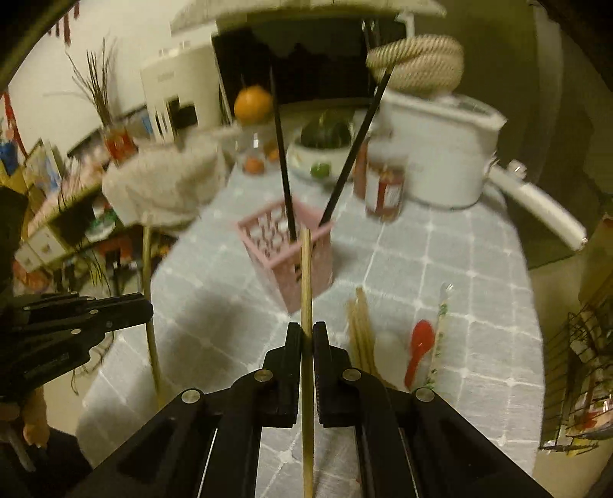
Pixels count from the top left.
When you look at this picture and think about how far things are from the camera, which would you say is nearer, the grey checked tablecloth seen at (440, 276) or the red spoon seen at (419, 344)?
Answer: the red spoon
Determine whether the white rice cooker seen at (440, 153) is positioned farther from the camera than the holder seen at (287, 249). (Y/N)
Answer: Y
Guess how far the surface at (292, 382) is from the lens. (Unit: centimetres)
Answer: 7.7 centimetres
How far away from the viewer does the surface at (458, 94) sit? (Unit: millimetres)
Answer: 279 millimetres
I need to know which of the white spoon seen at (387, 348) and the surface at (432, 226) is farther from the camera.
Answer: the surface at (432, 226)
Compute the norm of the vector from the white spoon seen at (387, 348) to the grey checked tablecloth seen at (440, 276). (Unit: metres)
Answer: 0.132 metres
